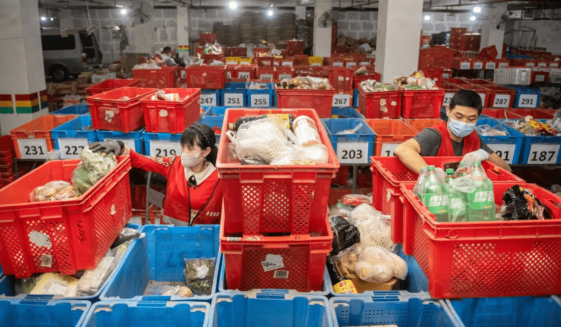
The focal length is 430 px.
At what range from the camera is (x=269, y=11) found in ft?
70.0

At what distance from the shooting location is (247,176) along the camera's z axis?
1.93 m

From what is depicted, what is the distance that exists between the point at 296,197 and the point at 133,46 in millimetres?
24076

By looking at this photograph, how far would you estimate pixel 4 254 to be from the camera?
87.3 inches

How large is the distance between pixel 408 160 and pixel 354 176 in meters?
2.27

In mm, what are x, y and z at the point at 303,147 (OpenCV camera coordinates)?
(112, -80, 2105)

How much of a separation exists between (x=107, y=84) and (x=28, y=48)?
1.63 meters

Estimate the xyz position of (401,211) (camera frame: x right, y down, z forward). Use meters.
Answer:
(0.74, 0.29, 2.62)

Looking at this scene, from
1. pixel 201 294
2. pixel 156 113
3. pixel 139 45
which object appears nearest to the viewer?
pixel 201 294

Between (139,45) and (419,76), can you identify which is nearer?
(419,76)

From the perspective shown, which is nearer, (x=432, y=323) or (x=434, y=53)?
(x=432, y=323)

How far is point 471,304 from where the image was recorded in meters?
2.19

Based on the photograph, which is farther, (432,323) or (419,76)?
(419,76)

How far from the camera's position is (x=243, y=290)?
2.33m

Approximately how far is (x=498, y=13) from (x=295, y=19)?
30.0 feet

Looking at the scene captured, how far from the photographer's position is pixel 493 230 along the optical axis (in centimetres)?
204

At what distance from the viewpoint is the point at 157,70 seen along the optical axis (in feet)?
25.6

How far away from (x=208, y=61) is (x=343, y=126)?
5813 mm

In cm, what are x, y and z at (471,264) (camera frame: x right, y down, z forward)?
(94, 50, 211)

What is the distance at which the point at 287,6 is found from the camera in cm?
2139

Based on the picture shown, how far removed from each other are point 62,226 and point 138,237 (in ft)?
1.95

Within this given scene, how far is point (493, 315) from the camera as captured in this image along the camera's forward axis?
2229mm

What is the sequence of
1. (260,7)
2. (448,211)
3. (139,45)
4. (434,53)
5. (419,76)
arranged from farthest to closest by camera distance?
(260,7)
(139,45)
(434,53)
(419,76)
(448,211)
